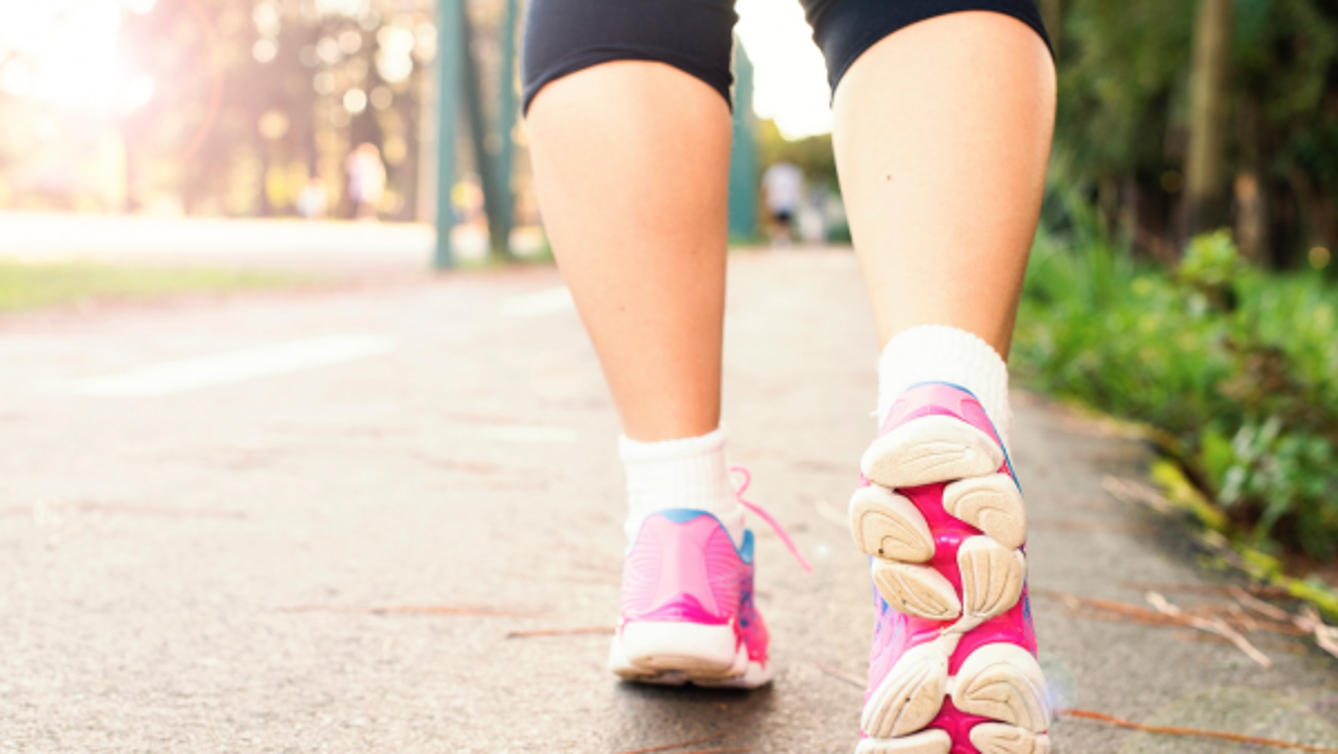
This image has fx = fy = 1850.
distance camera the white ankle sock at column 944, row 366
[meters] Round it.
About 0.91 m.
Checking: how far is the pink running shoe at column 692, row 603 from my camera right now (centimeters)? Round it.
About 100 cm.
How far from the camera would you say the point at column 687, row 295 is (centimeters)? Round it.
About 103 cm.
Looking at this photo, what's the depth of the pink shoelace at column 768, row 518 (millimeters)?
About 1102 mm.
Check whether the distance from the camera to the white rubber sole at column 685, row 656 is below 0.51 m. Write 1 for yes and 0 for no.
0
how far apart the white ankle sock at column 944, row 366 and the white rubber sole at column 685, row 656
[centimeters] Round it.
About 22 cm.
